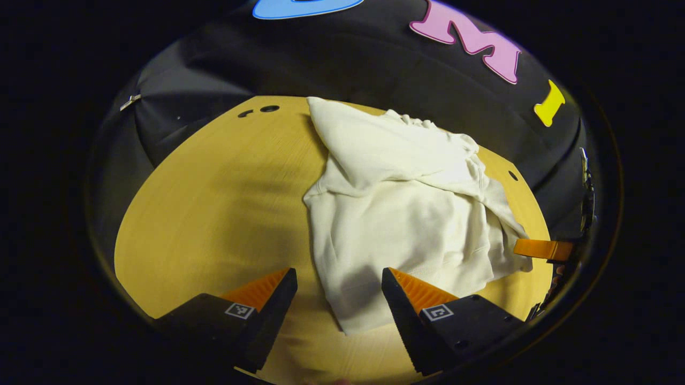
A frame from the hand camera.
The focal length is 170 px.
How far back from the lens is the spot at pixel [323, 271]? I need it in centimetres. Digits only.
15.8

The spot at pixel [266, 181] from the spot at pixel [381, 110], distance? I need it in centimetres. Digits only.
39.4

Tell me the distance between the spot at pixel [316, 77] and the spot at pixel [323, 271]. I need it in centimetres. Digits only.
49.7

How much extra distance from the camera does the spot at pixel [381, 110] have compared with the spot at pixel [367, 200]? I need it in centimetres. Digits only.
21.6

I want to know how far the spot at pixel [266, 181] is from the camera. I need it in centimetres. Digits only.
22.6

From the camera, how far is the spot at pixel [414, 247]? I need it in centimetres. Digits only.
18.0

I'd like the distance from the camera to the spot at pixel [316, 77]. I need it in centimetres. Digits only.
35.5

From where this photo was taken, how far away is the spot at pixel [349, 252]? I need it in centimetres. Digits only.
17.0

